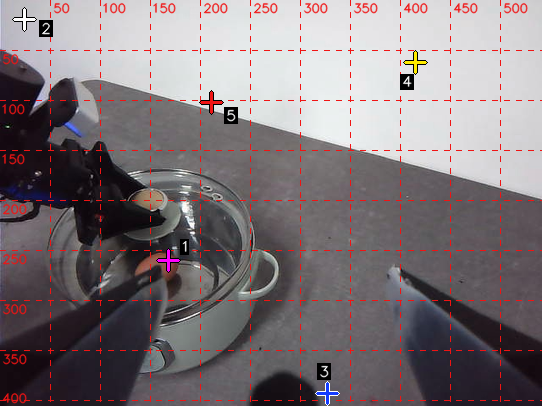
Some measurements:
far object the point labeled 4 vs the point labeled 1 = point labeled 4
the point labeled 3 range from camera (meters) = 0.493
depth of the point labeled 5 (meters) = 0.967
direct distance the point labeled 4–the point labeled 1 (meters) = 0.565
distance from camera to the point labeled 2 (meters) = 1.001
